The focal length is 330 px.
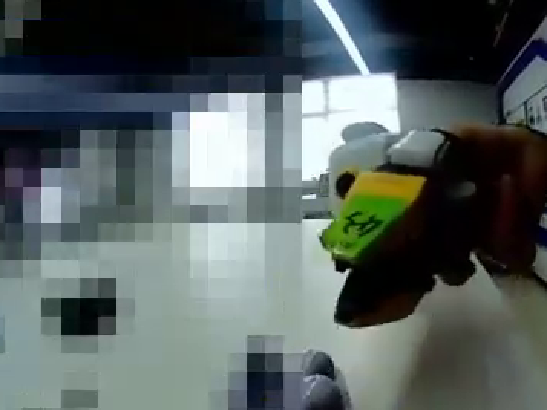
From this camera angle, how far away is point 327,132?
14.430ft

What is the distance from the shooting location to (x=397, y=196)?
101mm

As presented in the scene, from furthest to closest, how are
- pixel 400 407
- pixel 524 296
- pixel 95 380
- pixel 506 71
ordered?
1. pixel 506 71
2. pixel 524 296
3. pixel 95 380
4. pixel 400 407

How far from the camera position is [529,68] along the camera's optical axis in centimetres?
225.6

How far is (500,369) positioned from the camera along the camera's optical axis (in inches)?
5.07

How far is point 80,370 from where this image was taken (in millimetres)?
165

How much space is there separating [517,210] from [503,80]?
4.30m

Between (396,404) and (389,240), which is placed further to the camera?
(396,404)

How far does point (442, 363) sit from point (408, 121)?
4356mm

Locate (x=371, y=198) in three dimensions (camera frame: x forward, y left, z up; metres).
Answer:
(0.103, -0.032, 0.003)

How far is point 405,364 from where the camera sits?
153mm

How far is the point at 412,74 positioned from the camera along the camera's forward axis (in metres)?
3.93

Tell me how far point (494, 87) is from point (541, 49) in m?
1.61

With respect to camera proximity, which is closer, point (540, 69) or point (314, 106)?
point (540, 69)

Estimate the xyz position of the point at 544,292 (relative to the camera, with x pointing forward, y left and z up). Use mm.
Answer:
(1947, -2268, -606)

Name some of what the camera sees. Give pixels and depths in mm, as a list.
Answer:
- long ceiling light strip [331,16]: 2748 mm
- lavender earbud case [322,404]: 84 mm

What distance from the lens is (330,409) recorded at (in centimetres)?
8.3

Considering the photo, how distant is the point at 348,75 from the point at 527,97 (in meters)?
2.35
